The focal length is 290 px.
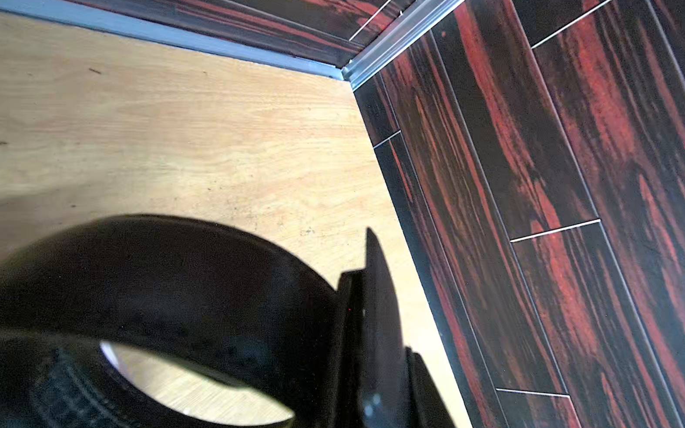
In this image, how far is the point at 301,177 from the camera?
0.392 m

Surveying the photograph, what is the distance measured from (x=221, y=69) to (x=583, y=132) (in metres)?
0.452

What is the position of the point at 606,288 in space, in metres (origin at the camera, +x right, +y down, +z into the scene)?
(0.342, 0.090, 0.363)

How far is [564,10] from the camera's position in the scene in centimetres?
34.3

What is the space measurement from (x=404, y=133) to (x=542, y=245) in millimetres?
270

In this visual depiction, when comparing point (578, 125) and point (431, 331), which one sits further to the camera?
point (431, 331)

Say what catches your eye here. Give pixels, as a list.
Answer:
- belt (164, 272)

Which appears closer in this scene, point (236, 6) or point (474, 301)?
point (236, 6)

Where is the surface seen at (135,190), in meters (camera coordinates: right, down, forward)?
(-0.174, -0.019, 0.256)

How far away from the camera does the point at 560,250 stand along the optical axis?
389 mm

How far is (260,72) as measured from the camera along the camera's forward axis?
1.291 feet

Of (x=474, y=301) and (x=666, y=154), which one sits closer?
(x=666, y=154)

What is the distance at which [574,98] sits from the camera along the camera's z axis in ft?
1.152

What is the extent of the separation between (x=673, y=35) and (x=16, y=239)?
1.979 feet

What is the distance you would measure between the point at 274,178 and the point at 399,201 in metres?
0.265

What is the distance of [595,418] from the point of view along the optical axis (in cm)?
39.8

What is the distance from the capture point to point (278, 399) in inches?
2.56

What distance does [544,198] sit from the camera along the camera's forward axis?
39.2 centimetres
